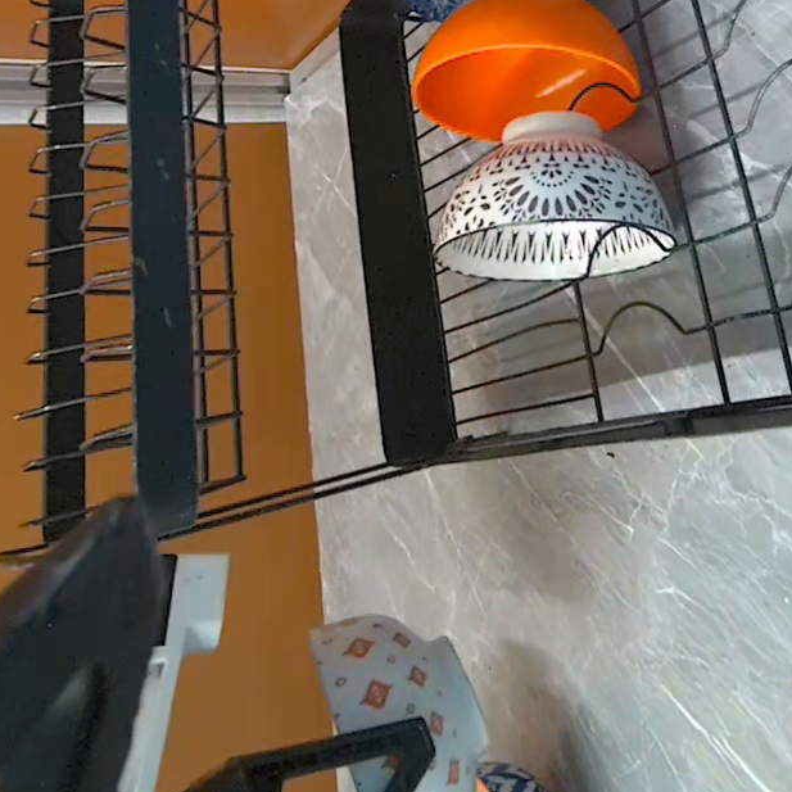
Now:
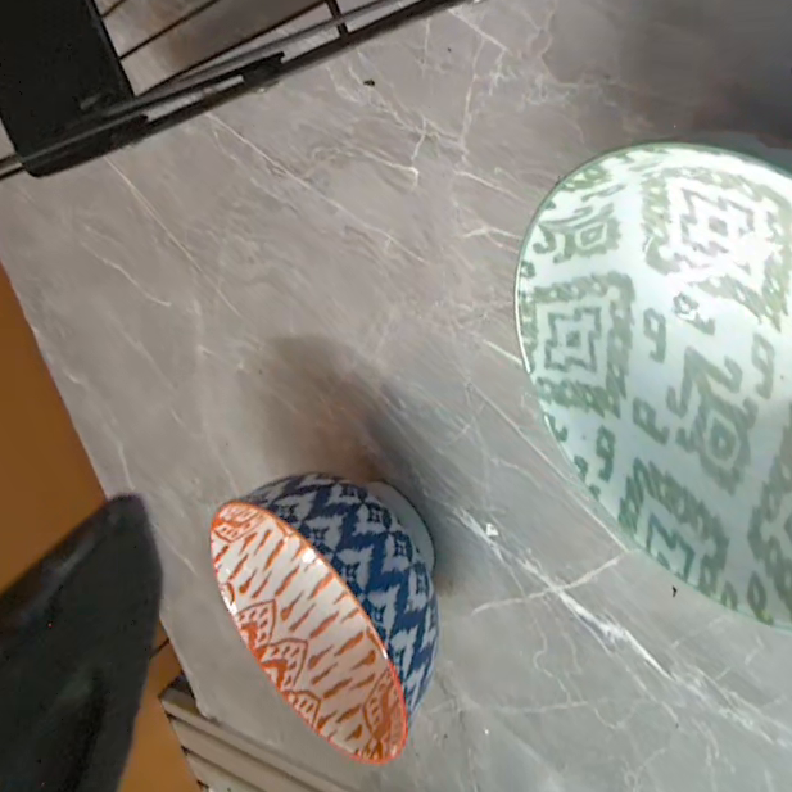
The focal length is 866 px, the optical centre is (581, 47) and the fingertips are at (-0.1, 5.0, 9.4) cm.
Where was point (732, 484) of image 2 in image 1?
out of view
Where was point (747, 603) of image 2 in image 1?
out of view
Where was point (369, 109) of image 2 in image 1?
[607, 474]
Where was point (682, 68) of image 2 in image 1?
out of view
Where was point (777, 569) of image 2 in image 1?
out of view
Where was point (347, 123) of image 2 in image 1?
[591, 480]
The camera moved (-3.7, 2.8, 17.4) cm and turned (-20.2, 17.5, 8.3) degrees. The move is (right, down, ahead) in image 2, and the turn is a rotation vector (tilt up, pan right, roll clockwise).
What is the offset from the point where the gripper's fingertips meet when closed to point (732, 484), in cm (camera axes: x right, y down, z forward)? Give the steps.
Same point in image 1: out of view, so can't triangulate
Depth by eye ≈ 24.0 cm
Right of the camera ≈ 4.2 cm
Down from the camera ≈ 11.4 cm
From the fingertips = (right, down, depth) − fingertips = (4.2, 11.4, 24.0) − (-0.1, 5.0, 9.4) = (4.3, 6.4, 14.6) cm
If I closed now, would that point be between the fingertips? no
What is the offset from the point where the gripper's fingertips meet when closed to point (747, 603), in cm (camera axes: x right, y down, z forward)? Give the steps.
Same point in image 1: out of view, so can't triangulate
Depth by eye ≈ 21.7 cm
Right of the camera ≈ 4.2 cm
Down from the camera ≈ 13.1 cm
From the fingertips = (right, down, depth) − fingertips = (4.2, 13.1, 21.7) − (-0.1, 5.0, 9.4) = (4.3, 8.1, 12.3) cm
If I closed now, would that point be between the fingertips? no
